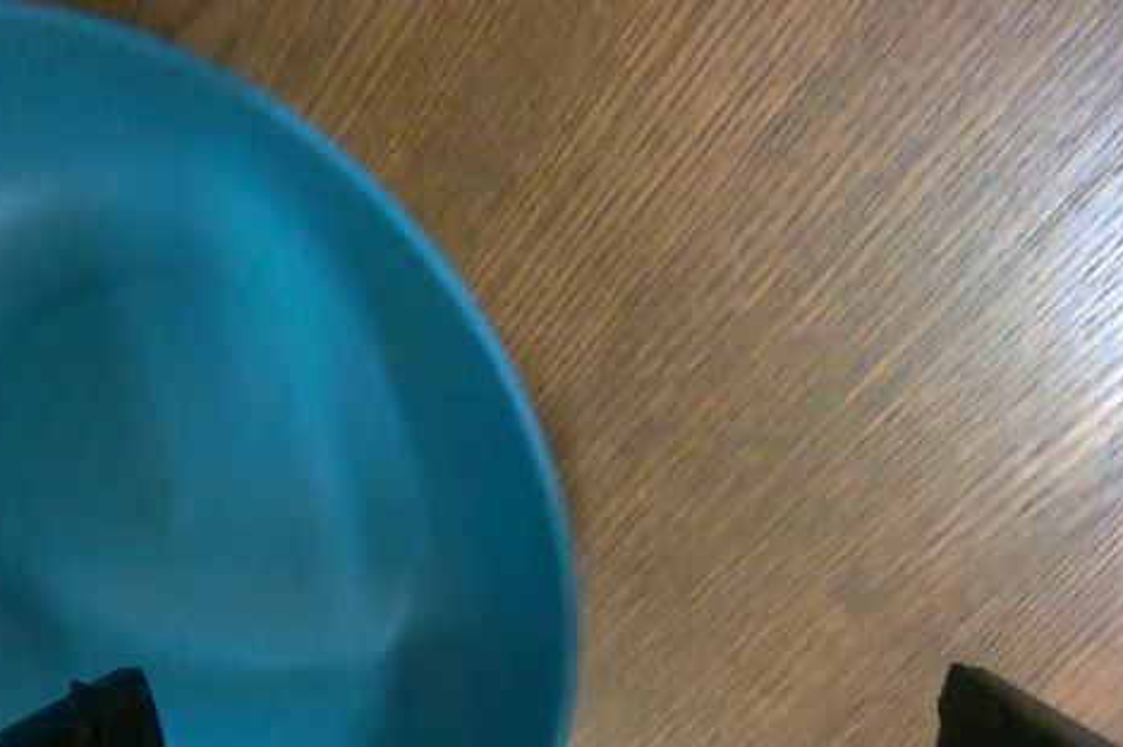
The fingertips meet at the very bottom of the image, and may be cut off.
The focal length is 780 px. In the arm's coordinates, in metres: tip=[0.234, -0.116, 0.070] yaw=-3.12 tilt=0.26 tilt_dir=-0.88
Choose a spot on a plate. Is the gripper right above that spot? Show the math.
Plate: pixel (159, 444)
Going straight down, the gripper lands at: (592, 506)
Gap right in the picture ~ -0.103 m
Gap up in the picture ~ 0.010 m
Picture right, in the arm's axes = (cos(yaw), sin(yaw)) = (cos(-3.12), sin(-3.12)) = (-1.000, -0.022)
Picture up, in the arm's axes = (-sin(yaw), cos(yaw)) = (0.022, -1.000)
Move = gap right * picture right + gap up * picture up = -0.103 * (-1.000, -0.022) + 0.010 * (0.022, -1.000) = (0.103, -0.008) m
Goal = tip + move = (0.234, -0.116) + (0.103, -0.008) = (0.337, -0.124) m
Length of the move = sqrt(0.103**2 + (-0.008)**2) = 0.103 m
Lined up (within 0.02 m)? 0.103 >= 0.02, so no
